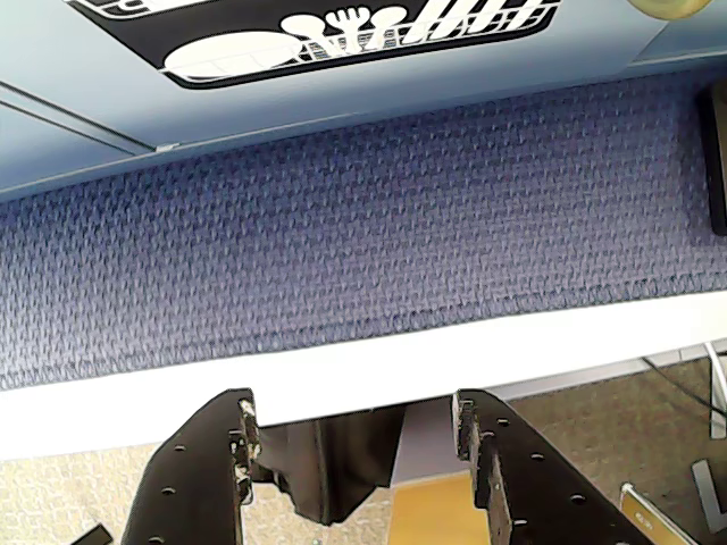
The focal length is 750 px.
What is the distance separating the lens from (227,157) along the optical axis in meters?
0.287

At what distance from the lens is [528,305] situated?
11.44 inches

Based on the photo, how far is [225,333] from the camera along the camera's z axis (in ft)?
0.958

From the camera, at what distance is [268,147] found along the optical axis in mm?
286

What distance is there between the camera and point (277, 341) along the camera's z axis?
292mm
